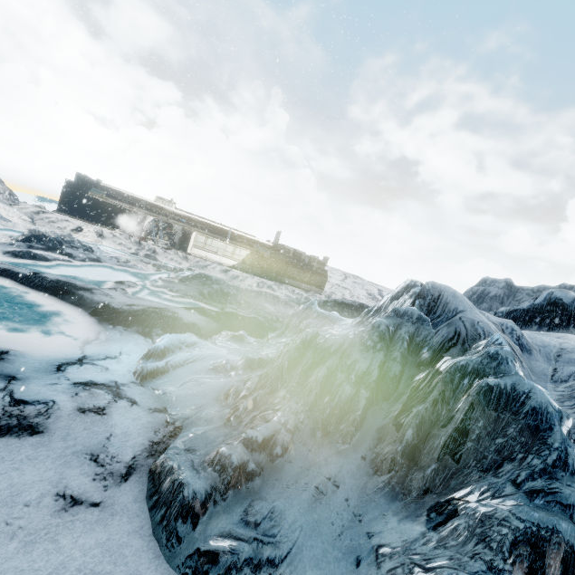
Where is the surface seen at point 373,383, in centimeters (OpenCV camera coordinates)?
(160, 179, 539)

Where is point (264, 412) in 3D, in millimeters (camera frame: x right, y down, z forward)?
(-452, 2516, 5810)

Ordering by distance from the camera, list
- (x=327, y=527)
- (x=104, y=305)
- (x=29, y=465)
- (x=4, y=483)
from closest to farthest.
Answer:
1. (x=327, y=527)
2. (x=4, y=483)
3. (x=29, y=465)
4. (x=104, y=305)

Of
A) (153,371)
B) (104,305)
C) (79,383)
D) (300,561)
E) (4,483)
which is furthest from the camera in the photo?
(104,305)

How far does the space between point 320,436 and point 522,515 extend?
2768mm

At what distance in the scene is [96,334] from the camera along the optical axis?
10.0 metres

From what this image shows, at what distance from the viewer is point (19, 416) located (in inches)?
208

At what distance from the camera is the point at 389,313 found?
22.7 feet

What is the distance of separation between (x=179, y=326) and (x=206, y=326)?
1563mm

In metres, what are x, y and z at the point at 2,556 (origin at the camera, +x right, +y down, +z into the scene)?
(-3.44, 3.25, 3.49)

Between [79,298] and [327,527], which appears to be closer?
[327,527]

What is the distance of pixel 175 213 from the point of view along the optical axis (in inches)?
1435

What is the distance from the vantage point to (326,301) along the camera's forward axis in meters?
27.6

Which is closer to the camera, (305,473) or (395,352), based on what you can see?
(305,473)

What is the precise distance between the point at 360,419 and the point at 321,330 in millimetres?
2240

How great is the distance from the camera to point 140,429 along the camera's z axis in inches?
234

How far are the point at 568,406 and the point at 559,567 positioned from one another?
458 centimetres

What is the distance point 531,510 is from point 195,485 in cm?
422

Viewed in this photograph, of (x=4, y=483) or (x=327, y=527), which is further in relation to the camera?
(x=4, y=483)

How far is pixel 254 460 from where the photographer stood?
15.6 feet

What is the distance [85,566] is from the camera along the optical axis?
367 centimetres

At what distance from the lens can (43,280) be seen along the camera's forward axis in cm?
1247

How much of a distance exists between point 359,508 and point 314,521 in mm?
670
